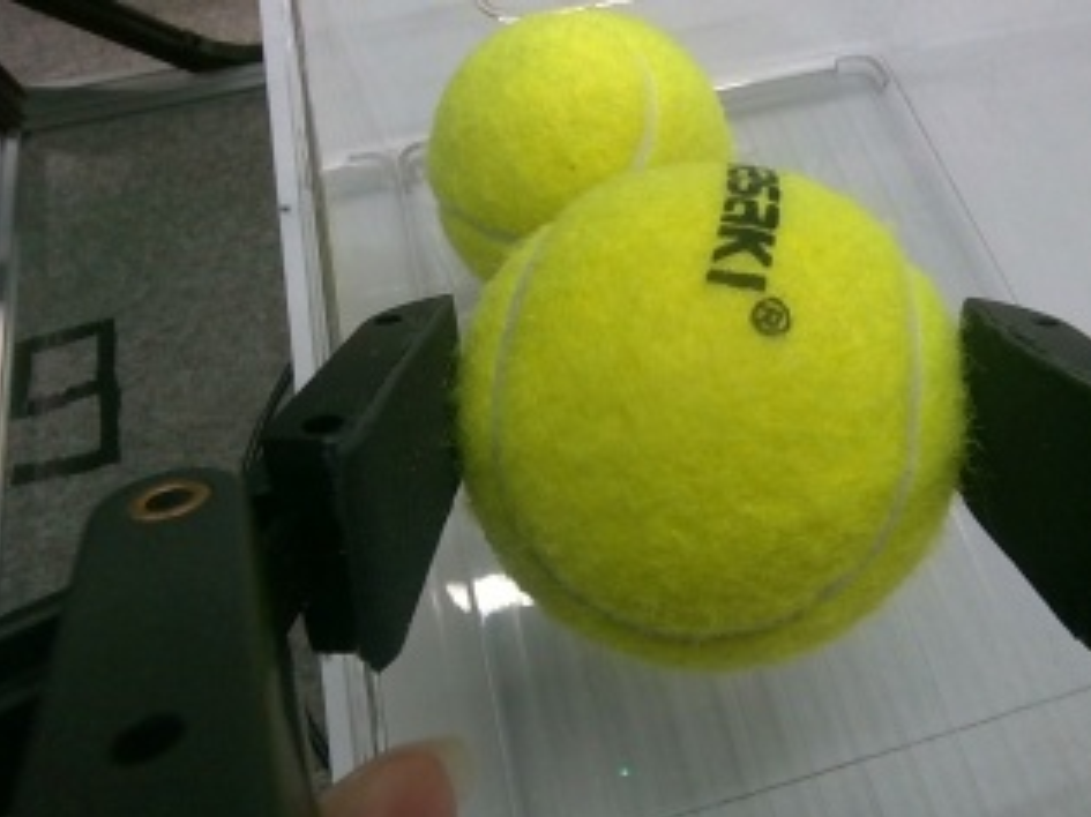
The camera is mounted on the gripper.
Prompt: open gripper how much for the yellow tennis ball at (711,385) in cm? Return JSON.
Response: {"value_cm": 6.5}

